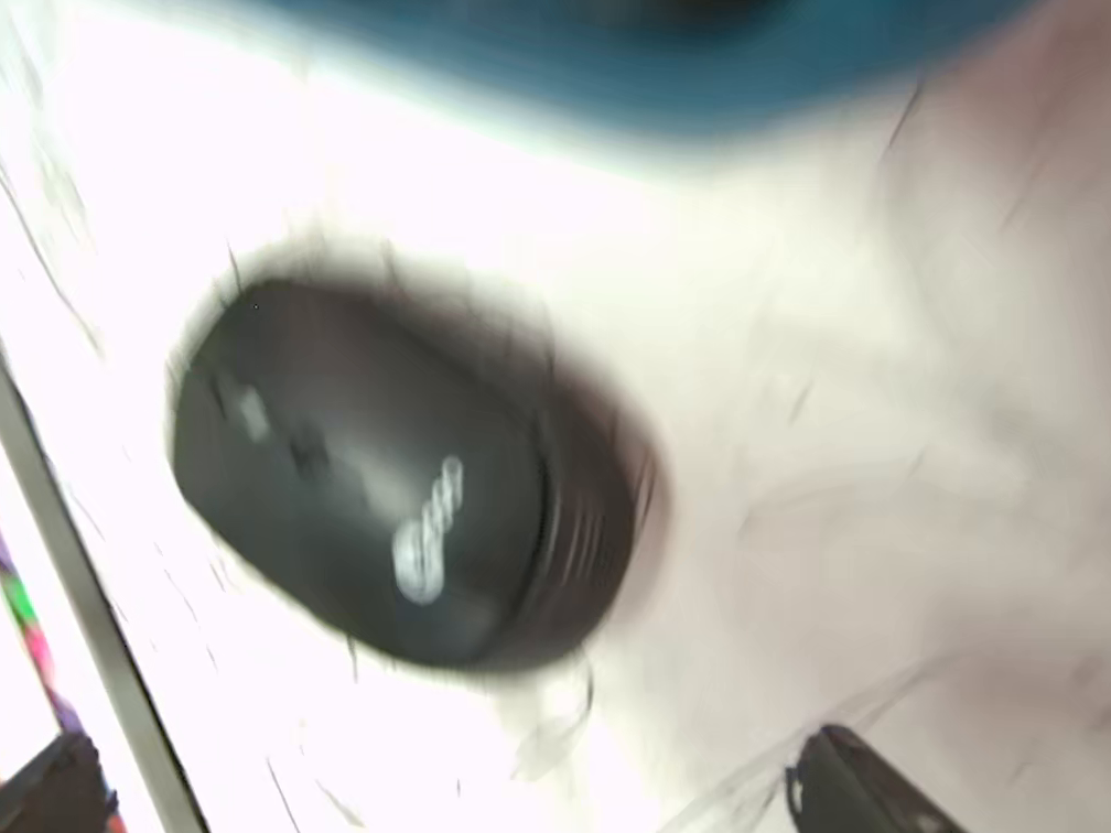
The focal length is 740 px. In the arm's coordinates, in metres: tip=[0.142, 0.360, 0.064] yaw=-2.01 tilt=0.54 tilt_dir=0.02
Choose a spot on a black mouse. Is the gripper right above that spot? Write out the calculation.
Black mouse: at (396, 464)
Going straight down, the gripper lands at: (505, 669)
Error right in the picture ≈ -0.018 m
Error up in the picture ≈ 0.034 m
Picture right, in the arm's axes = (cos(yaw), sin(yaw)) = (cos(-2.01), sin(-2.01)) = (-0.425, -0.905)
Picture up, in the arm's axes = (-sin(yaw), cos(yaw)) = (0.905, -0.425)
Move = error right · picture right + error up · picture up = -0.018 · (-0.425, -0.905) + 0.034 · (0.905, -0.425) = (0.038, 0.002) m
Goal = tip + move = (0.142, 0.360) + (0.038, 0.002) = (0.180, 0.362) m
Length of the move = √(0.038² + 0.002²) = 0.038 m
Lined up (within 0.02 m)? 0.038 ≥ 0.02, so no
